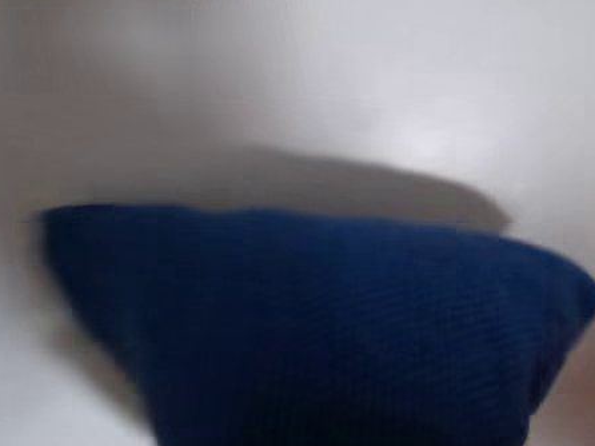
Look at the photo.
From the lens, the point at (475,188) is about 12.5 centimeters away.
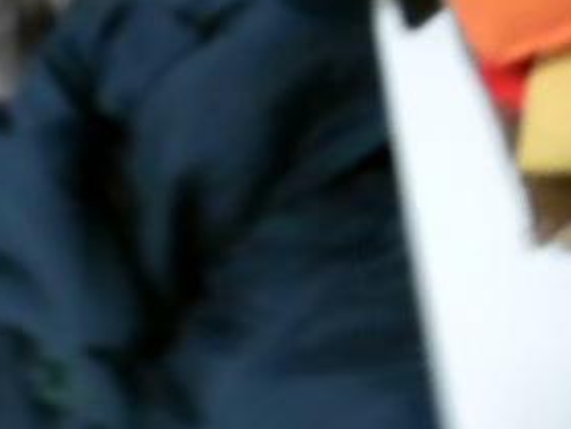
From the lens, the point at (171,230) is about 50.9 centimeters away.
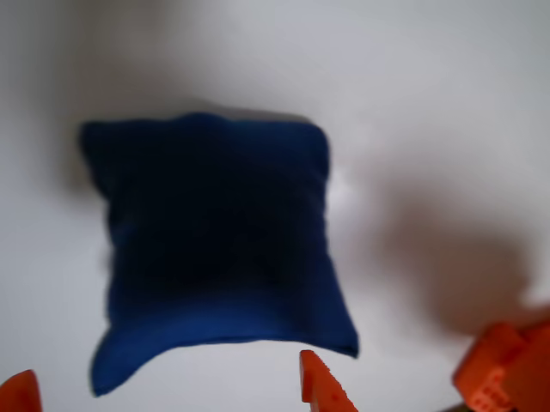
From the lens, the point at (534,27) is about 14.4 centimeters away.
